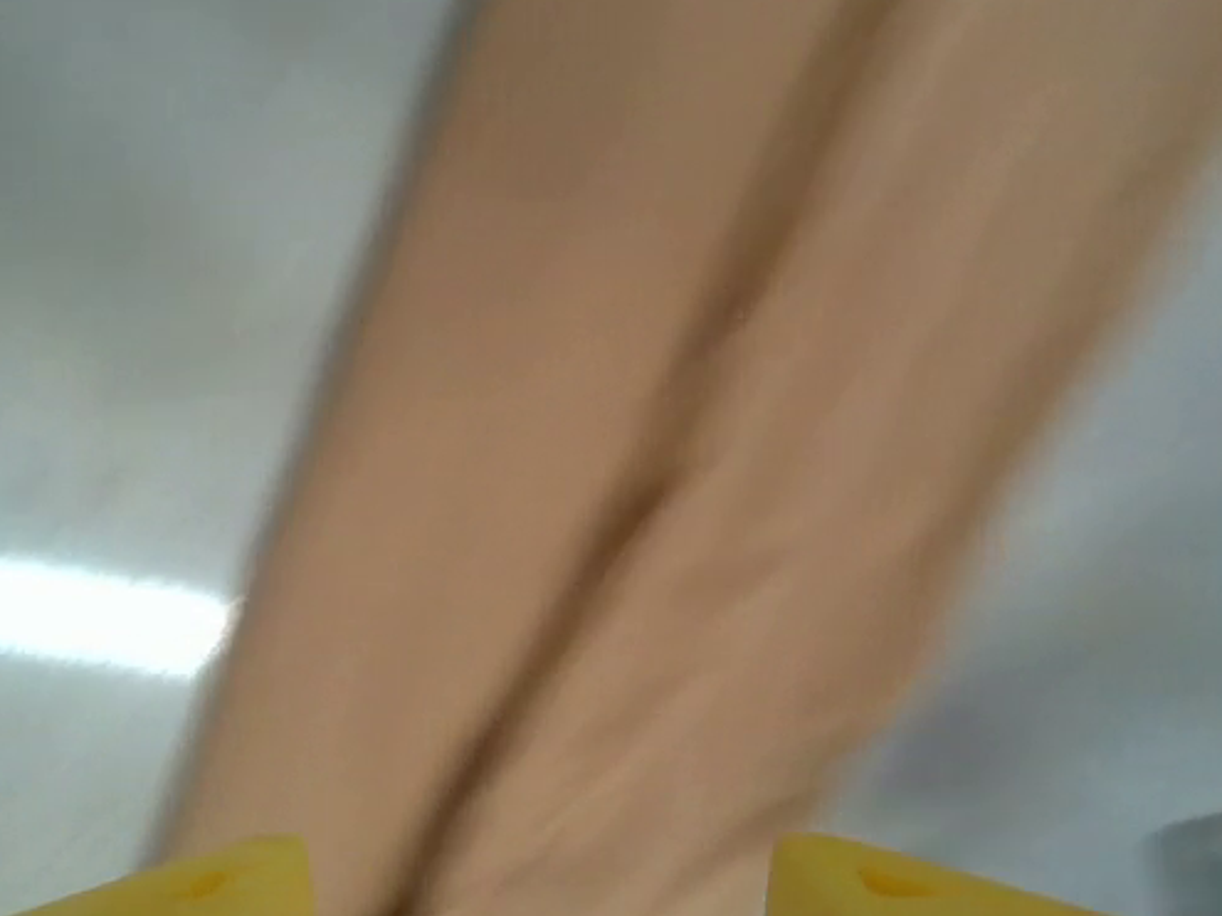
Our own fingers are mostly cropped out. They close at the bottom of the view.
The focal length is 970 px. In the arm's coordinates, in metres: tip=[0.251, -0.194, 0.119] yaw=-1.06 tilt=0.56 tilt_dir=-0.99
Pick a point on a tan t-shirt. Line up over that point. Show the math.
Tan t-shirt: pixel (670, 467)
Going straight down, the gripper lands at: (241, 532)
Error right in the picture ≈ 0.092 m
Error up in the picture ≈ -0.006 m (as if seen from straight overhead; perspective puts the point's pixel above the landing spot)
Picture right, in the arm's axes = (cos(yaw), sin(yaw)) = (cos(-1.06), sin(-1.06)) = (0.489, -0.872)
Picture up, in the arm's axes = (-sin(yaw), cos(yaw)) = (0.872, 0.489)
Move = error right × picture right + error up × picture up = 0.092 × (0.489, -0.872) + (-0.006) × (0.872, 0.489) = (0.040, -0.083) m
Target = tip + move = (0.251, -0.194) + (0.040, -0.083) = (0.291, -0.277) m
Length of the move = √(0.040² + (-0.083)²) = 0.092 m
Lined up before the move (within 0.02 m)? 0.092 ≥ 0.02, so no
